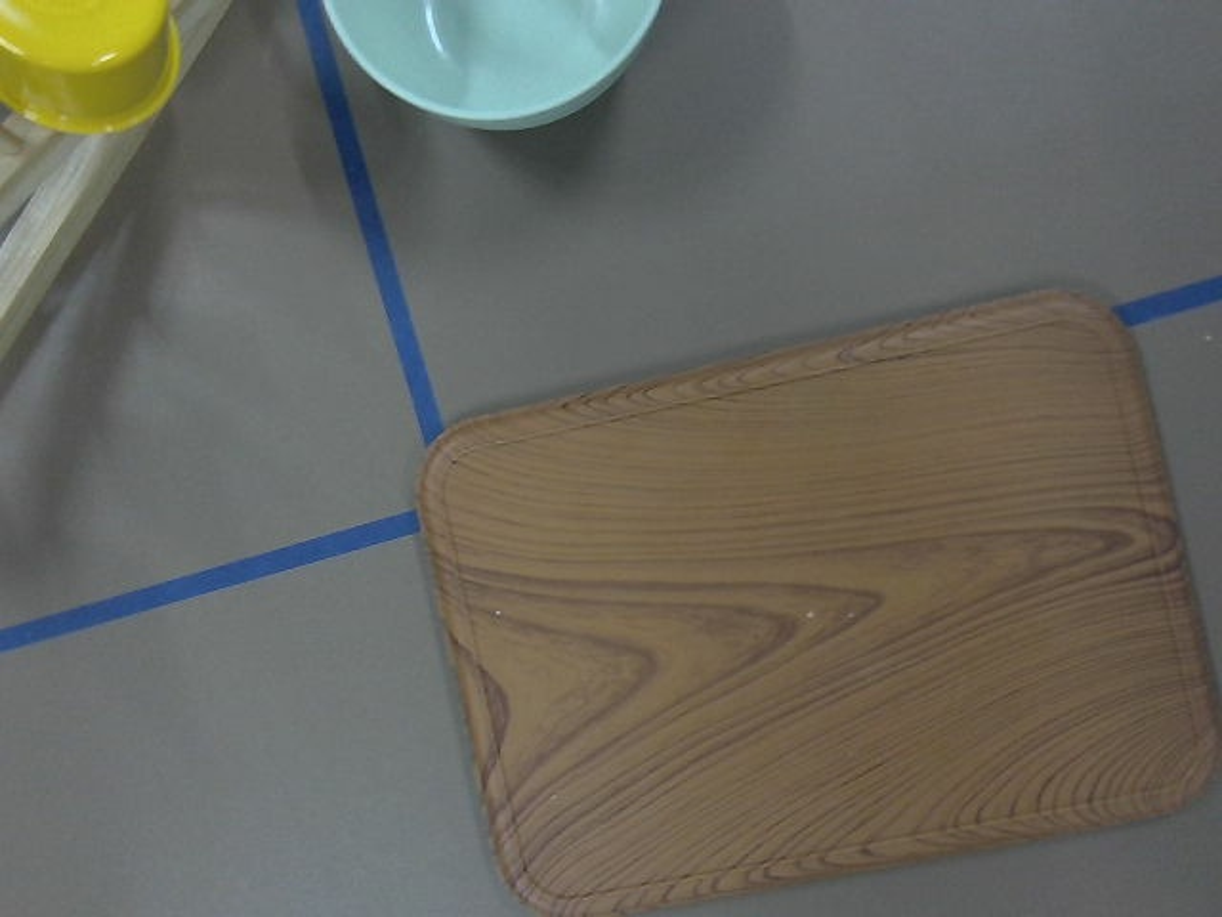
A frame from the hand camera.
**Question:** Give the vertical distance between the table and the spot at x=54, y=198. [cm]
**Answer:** Its height is 1.7 centimetres.

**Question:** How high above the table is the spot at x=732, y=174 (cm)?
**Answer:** It's 0.0 centimetres up.

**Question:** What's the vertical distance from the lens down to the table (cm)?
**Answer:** It's 38.0 centimetres up.

